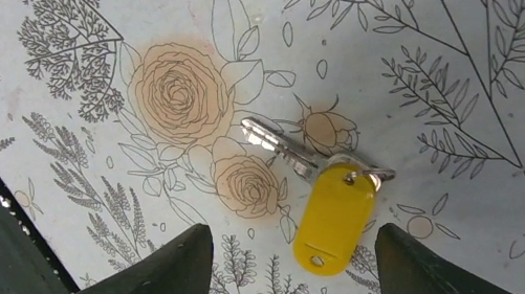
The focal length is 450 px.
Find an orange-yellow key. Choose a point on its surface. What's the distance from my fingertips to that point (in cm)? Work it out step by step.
Where the fingertips would meet: at (293, 232), depth ≈ 14.9 cm
Orange-yellow key: at (342, 198), depth ≈ 16.0 cm
Forward = object depth − fingertip depth = 16.0 − 14.9 = 1.1 cm
Right of the fingertips ≈ 1.7 cm
Down from the fingertips ≈ -1.1 cm
Straight-line distance = √(forward² + right² + down²) = √(1.1² + 1.7² + (-1.1)²) = 2.3 cm
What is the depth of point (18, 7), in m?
0.17
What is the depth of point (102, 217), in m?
0.20
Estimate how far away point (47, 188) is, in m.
0.20
